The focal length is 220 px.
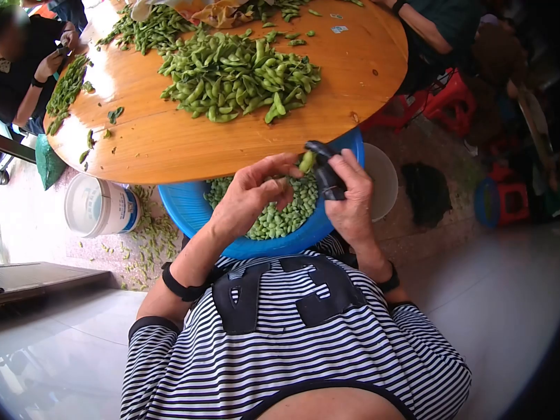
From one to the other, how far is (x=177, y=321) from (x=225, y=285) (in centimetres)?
12.7

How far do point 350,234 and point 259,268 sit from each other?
0.437 feet

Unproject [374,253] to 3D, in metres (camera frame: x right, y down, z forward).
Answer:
(0.136, 0.063, 0.282)

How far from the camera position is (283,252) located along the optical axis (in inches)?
13.86

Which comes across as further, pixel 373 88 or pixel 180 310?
pixel 373 88

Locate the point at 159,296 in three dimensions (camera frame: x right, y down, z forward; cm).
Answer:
(-18.4, 13.9, 27.8)

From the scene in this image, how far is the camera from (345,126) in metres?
0.34

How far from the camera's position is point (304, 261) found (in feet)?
1.01

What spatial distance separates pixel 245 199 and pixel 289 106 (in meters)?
0.18

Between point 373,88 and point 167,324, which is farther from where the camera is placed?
point 373,88

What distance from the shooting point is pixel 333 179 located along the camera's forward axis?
26.9 cm

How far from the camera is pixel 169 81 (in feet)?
1.06

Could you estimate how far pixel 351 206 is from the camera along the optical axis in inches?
10.00

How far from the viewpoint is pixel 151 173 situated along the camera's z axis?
0.31 meters

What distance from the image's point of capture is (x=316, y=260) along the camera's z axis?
0.31 metres

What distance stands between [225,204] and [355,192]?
162mm

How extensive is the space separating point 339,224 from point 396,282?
0.556ft

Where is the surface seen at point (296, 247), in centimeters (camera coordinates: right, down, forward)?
(2.9, 6.3, 35.7)

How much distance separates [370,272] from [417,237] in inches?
42.71

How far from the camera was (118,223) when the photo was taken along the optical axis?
0.78 metres
